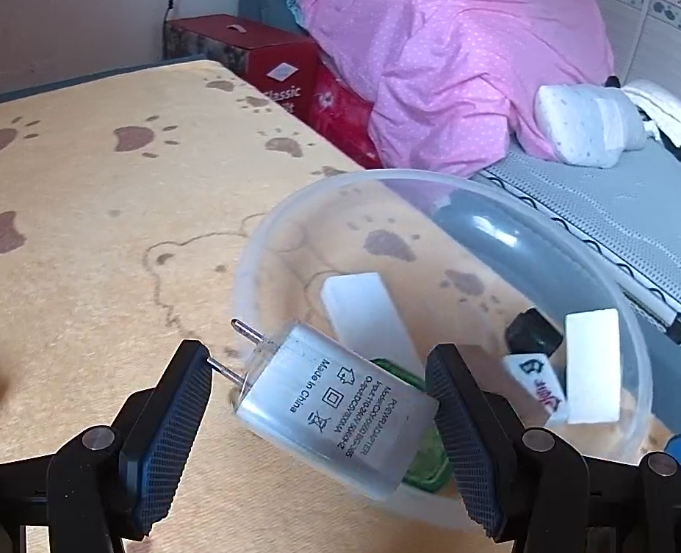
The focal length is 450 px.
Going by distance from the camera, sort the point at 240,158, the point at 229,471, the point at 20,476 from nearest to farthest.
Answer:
the point at 20,476
the point at 229,471
the point at 240,158

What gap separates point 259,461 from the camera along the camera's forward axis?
17.6cm

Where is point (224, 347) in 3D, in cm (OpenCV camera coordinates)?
(-5.6, 3.5, 21.3)

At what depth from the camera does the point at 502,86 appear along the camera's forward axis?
40.21 inches

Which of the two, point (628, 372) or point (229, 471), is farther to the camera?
point (628, 372)

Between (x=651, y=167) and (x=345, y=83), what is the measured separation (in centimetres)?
116.3

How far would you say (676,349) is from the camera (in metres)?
0.831

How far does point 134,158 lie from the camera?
309mm

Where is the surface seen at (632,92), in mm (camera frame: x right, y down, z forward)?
(1388, -815, 1674)

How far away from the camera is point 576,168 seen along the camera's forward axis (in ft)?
3.854

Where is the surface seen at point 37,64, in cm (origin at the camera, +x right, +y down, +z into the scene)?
(-104.1, -70.7, 117.5)

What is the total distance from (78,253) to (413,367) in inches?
7.72

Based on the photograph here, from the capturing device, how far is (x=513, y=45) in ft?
3.447

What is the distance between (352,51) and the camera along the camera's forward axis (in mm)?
1260

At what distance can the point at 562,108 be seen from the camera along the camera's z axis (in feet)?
3.614

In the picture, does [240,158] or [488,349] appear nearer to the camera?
[488,349]

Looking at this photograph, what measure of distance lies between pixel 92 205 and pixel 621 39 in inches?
151.68

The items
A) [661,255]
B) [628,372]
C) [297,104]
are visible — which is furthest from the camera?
[297,104]

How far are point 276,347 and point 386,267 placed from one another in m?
0.176

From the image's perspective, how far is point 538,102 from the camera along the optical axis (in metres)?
1.108

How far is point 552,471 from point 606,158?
4.740ft

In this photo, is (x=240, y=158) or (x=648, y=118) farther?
(x=648, y=118)

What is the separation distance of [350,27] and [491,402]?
1.400m
